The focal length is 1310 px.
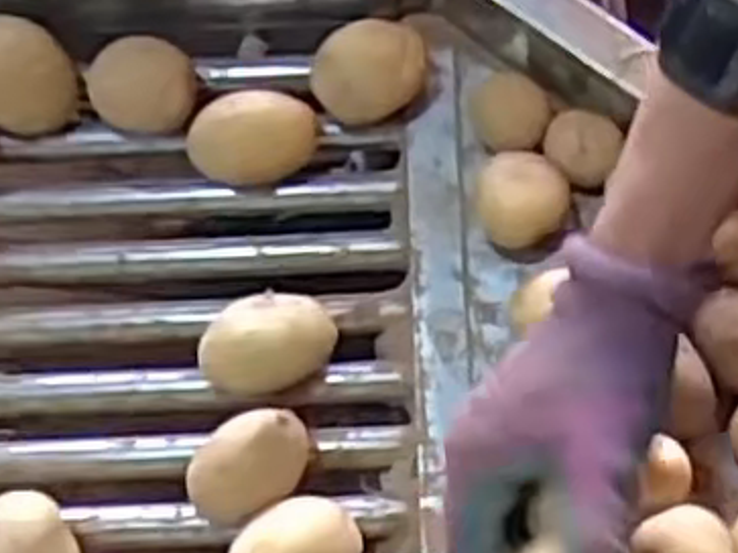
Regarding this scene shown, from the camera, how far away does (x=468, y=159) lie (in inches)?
23.99

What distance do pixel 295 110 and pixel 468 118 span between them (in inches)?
3.14

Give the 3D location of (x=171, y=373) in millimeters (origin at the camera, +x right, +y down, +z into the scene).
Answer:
(-88, 44, 598)

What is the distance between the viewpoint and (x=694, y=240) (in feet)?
1.49

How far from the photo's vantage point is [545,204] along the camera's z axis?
56.8 cm

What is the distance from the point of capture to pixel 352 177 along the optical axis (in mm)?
621

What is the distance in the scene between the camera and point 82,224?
2.046ft

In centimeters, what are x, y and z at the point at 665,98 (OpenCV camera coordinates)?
(10.2, -6.0, 43.9)

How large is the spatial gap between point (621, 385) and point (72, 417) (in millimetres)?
267

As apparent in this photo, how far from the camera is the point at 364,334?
0.60 m

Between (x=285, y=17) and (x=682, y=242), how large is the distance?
0.26 meters

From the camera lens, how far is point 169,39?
0.63m

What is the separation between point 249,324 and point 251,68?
5.79 inches

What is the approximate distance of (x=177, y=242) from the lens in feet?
2.02

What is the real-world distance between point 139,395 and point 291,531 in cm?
10.8

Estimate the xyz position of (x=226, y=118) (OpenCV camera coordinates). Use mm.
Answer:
(-62, -70, 588)

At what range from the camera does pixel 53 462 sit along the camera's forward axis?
590mm
